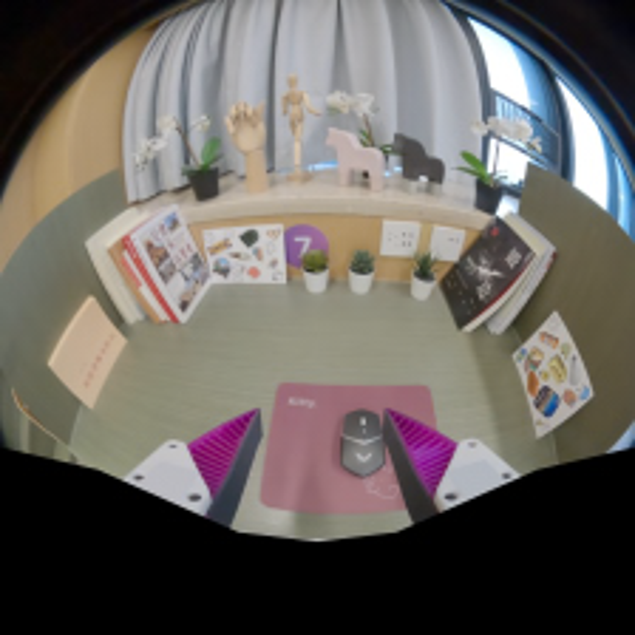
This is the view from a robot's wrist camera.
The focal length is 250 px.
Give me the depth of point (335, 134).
Around 0.467 meters.

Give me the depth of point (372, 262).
Around 0.539 meters.

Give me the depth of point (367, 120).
Around 0.526 meters.

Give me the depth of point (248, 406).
Around 0.379 meters.

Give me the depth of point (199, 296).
Around 0.582 meters.

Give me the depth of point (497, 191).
Around 0.425 meters.

